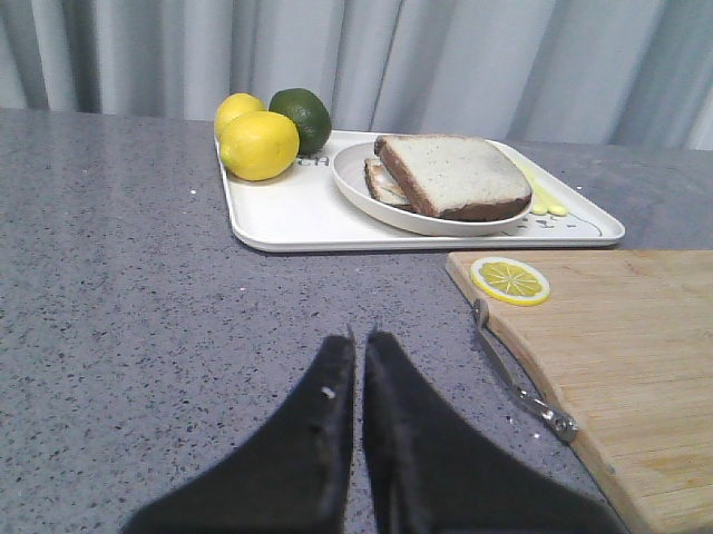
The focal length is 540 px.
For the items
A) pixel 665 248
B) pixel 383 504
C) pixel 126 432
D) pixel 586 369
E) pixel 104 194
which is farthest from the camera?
pixel 665 248

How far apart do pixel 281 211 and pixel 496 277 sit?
7.61 inches

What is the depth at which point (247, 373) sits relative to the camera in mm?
306

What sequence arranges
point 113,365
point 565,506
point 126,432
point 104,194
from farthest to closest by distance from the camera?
point 104,194
point 113,365
point 126,432
point 565,506

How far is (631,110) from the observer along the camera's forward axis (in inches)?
35.90

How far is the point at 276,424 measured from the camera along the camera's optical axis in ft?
0.27

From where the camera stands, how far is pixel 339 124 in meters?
0.73

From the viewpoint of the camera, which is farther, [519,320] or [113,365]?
[519,320]

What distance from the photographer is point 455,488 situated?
0.06 metres

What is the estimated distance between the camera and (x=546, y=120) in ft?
2.86

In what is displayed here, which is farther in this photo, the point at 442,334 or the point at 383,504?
the point at 442,334

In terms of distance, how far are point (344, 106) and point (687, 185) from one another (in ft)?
1.50

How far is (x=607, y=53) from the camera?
0.81 meters

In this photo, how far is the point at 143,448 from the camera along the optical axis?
0.26 metres

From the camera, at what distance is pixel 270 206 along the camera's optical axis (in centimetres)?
48.4

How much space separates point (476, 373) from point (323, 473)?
28.1 cm

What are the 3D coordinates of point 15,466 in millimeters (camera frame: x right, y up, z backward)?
(-149, -98, -239)

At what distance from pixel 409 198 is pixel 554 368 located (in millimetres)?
200

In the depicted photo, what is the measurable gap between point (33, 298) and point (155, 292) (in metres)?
0.07

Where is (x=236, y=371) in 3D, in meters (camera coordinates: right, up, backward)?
(-0.068, -0.072, -0.307)

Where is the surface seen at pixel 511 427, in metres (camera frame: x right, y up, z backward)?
(0.084, -0.102, -0.301)

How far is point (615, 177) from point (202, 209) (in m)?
0.52

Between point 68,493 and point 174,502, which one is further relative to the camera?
point 68,493
